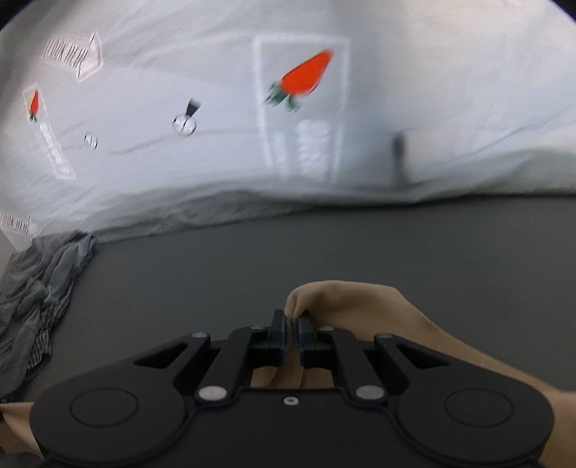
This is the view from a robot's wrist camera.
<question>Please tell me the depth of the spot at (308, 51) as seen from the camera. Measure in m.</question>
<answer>Roughly 0.197 meters.</answer>
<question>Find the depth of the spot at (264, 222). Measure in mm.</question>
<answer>Roughly 243 millimeters.</answer>
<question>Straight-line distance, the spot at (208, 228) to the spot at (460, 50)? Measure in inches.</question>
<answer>Roughly 12.2 inches.</answer>
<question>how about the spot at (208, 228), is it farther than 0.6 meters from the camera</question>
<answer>No.</answer>
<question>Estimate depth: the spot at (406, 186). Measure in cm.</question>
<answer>Roughly 23.6 centimeters.</answer>
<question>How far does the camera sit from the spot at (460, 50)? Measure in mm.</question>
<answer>Roughly 163 millimeters.</answer>
